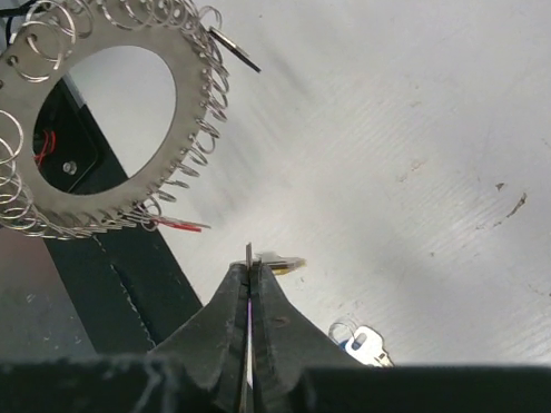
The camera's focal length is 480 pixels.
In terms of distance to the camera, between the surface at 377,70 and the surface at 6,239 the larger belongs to the surface at 6,239.
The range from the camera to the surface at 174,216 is 41.3 cm.
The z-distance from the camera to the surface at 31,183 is 21.1 cm.
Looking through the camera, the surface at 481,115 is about 31.6 cm away.
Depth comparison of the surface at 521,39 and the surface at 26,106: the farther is the surface at 521,39.
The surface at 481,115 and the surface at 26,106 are 26.6 cm apart.
